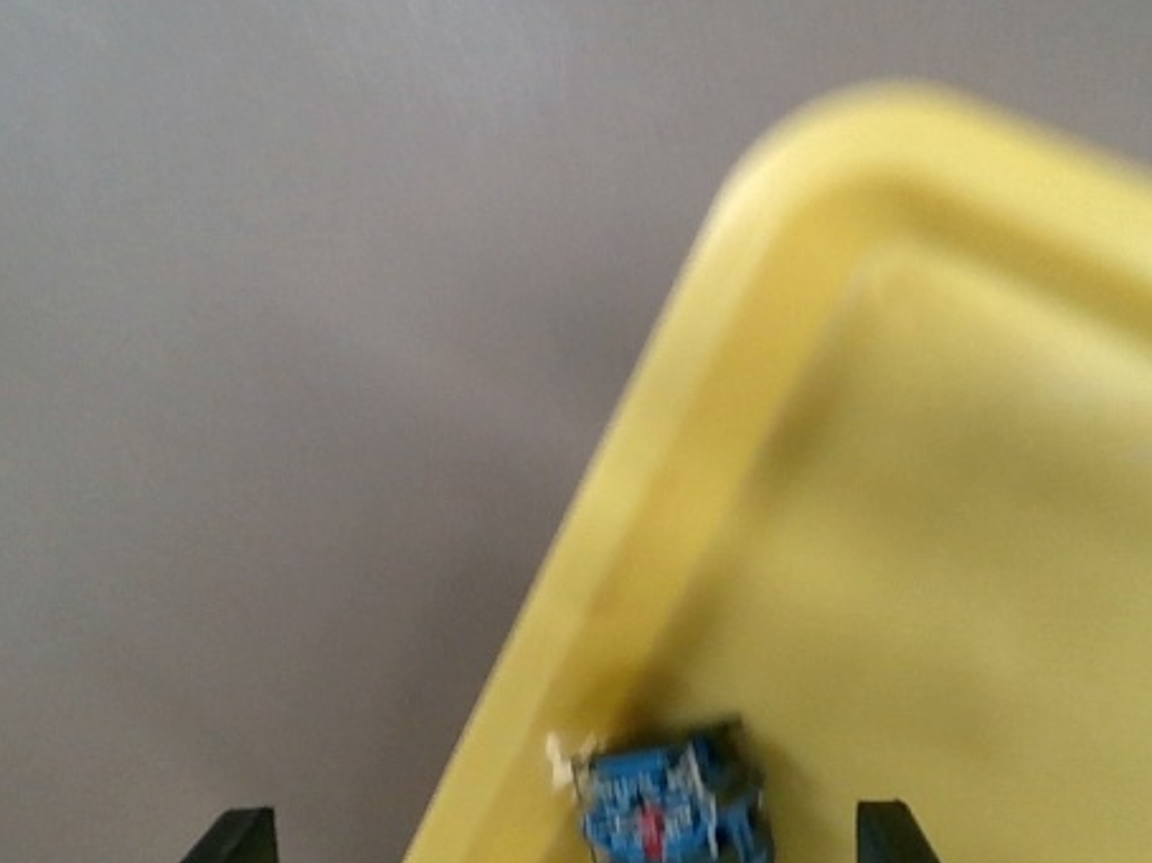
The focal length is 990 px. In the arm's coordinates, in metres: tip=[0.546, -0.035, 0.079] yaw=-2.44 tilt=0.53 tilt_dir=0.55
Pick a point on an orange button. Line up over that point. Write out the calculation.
Orange button: at (686, 854)
Going straight down, the gripper lands at: (759, 697)
Offset right in the picture: about -0.005 m
Offset up in the picture: about -0.028 m
Picture right, in the arm's axes = (cos(yaw), sin(yaw)) = (cos(-2.44), sin(-2.44)) = (-0.764, -0.645)
Picture up, in the arm's axes = (-sin(yaw), cos(yaw)) = (0.645, -0.764)
Move = offset right * picture right + offset up * picture up = -0.005 * (-0.764, -0.645) + (-0.028) * (0.645, -0.764) = (-0.014, 0.025) m
Goal = tip + move = (0.546, -0.035) + (-0.014, 0.025) = (0.532, -0.010) m
Length of the move = sqrt((-0.014)^2 + 0.025^2) = 0.029 m
Lined up to begin with (within 0.02 m)? 0.029 >= 0.02, so no
